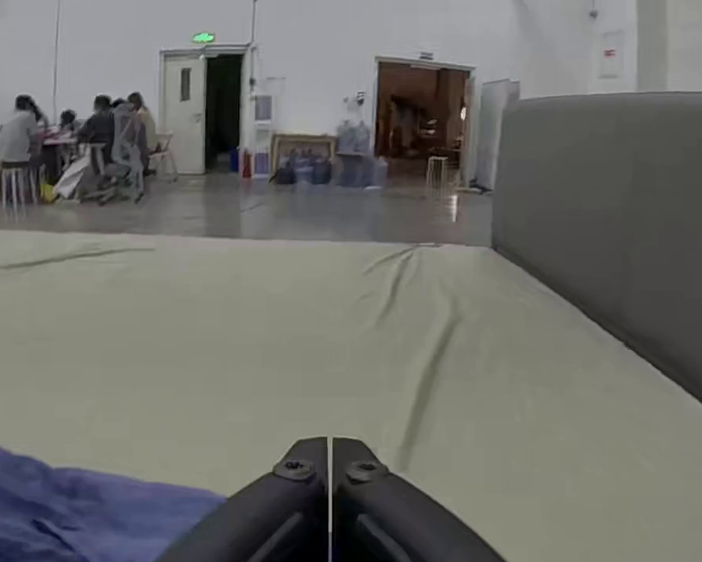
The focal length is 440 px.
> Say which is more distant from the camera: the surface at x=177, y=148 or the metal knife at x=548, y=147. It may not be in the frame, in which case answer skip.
skip
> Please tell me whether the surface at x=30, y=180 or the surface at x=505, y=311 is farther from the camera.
It would be the surface at x=30, y=180.
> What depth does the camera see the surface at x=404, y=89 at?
The depth is 7.25 meters.
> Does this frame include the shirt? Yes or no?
Yes.
